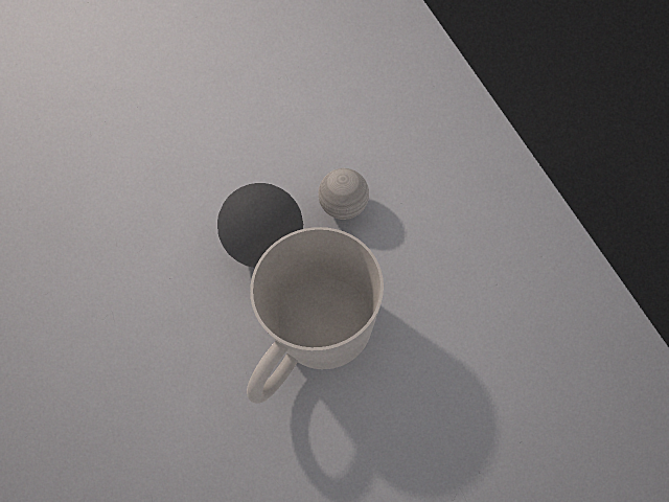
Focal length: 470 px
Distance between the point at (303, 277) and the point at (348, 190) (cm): 7.7
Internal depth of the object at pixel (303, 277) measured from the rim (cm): 6.9
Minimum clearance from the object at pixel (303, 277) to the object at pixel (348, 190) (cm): 4.5
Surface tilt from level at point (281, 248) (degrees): 85
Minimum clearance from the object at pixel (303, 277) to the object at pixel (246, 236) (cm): 1.0
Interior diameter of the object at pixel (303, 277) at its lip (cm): 8.2
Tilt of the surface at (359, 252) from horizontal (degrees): 85
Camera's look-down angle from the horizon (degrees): 62
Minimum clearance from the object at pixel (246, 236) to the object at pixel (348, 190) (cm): 2.1
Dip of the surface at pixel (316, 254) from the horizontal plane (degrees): 85
